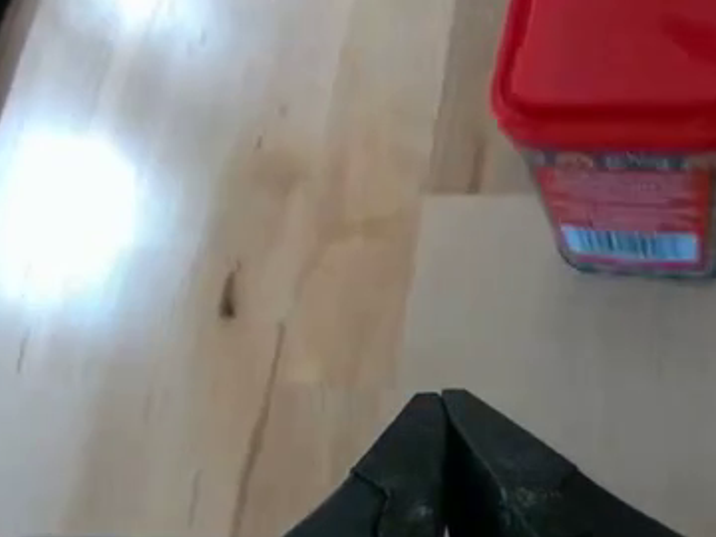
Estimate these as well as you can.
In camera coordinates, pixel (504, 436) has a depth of 0.083m.
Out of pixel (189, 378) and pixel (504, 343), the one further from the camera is pixel (189, 378).
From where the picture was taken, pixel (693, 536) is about 0.149m away.
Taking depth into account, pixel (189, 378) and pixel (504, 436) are 0.169m apart.
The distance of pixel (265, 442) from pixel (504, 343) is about 0.084m.
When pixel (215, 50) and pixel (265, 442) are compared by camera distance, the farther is pixel (215, 50).
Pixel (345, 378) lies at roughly 0.205m from the camera.
